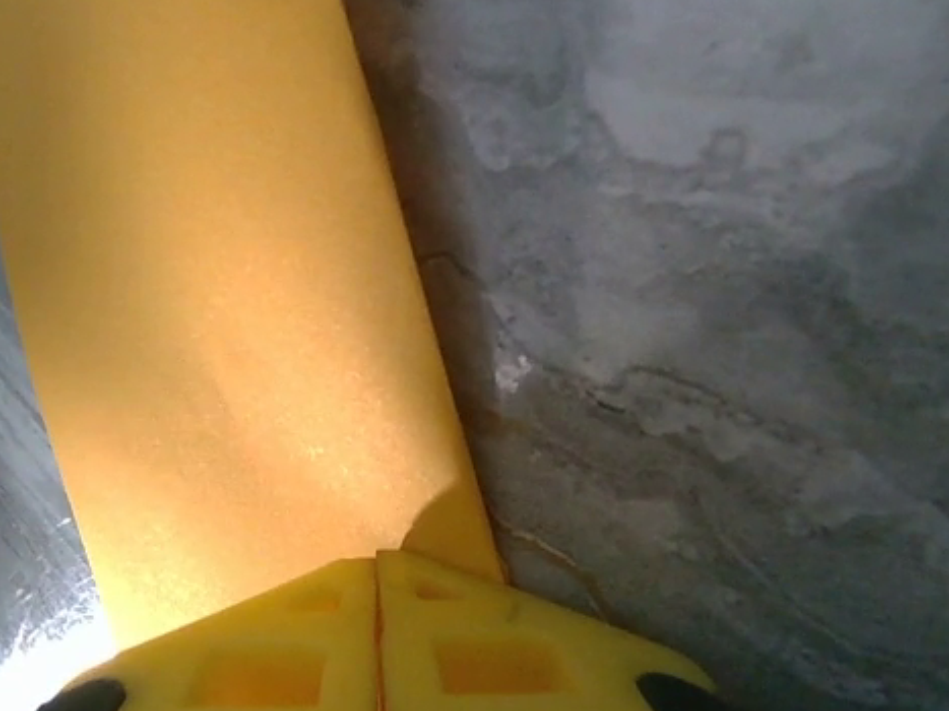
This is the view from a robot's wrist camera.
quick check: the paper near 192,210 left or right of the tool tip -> left
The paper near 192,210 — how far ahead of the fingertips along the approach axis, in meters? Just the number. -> 0.024
